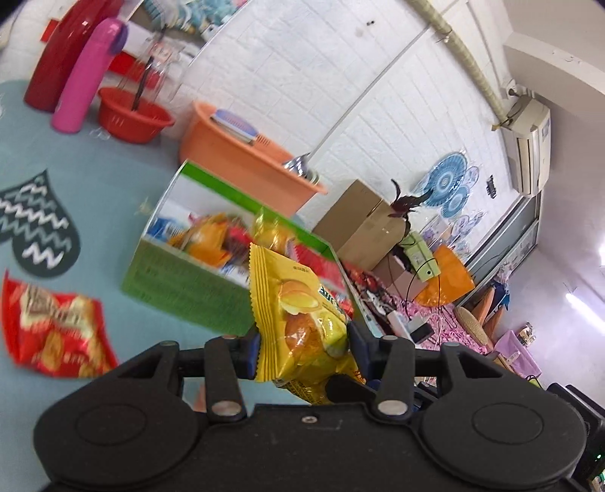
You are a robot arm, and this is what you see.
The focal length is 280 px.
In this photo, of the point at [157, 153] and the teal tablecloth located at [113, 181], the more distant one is the point at [157, 153].
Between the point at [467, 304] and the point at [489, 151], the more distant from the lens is the point at [467, 304].
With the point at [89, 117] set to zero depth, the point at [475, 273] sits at 1908 millimeters.
